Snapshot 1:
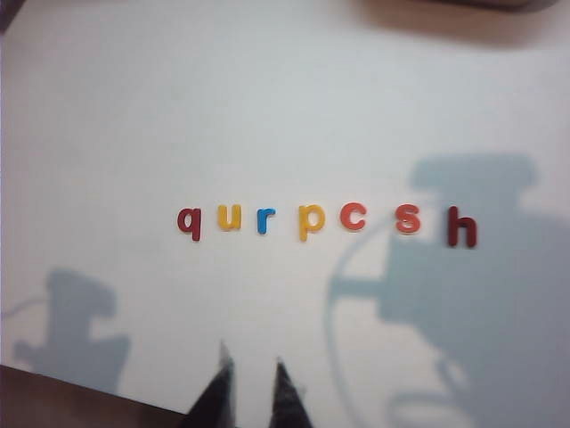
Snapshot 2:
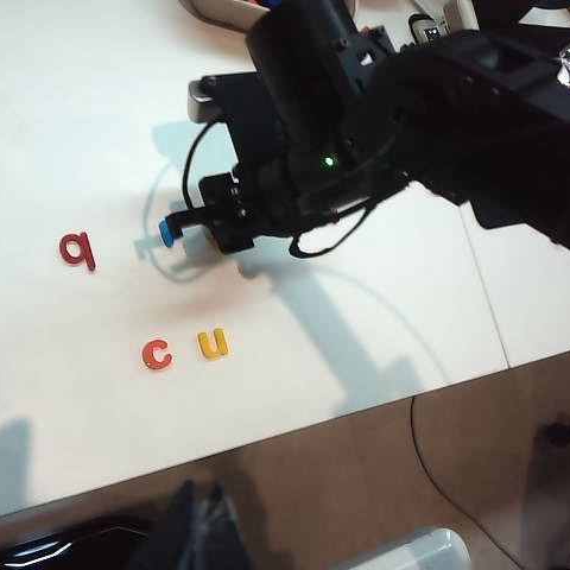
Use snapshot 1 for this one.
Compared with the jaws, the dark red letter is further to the right in the image.
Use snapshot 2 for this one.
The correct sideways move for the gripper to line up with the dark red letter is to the left.
